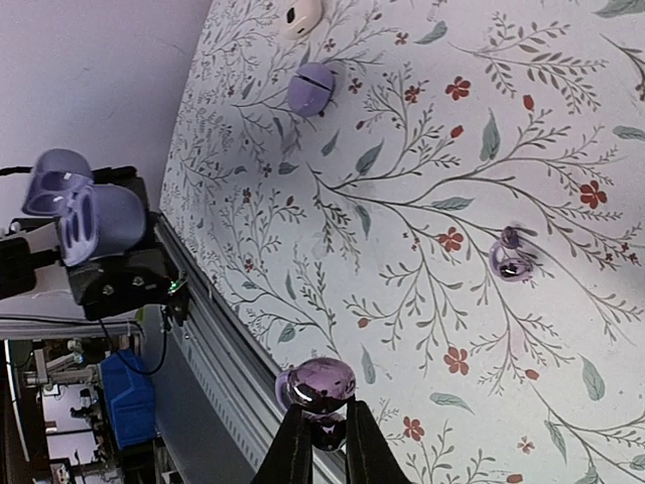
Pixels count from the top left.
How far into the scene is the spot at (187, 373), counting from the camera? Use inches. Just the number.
20.1

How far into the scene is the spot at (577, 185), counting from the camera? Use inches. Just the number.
5.5

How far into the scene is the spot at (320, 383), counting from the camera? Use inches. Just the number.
3.3

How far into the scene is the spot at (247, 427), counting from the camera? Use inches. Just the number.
14.4

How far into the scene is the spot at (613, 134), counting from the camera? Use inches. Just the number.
4.9

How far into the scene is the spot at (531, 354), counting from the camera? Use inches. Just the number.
6.1

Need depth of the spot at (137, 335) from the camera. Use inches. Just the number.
31.9

